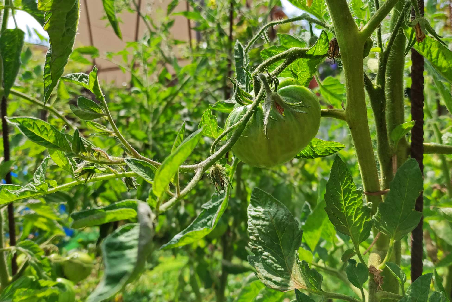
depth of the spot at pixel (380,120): 352 mm
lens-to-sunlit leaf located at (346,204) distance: 331 mm
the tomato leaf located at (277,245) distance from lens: 343 mm
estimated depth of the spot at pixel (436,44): 321 mm
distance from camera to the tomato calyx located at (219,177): 312 mm
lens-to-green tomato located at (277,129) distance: 314 mm
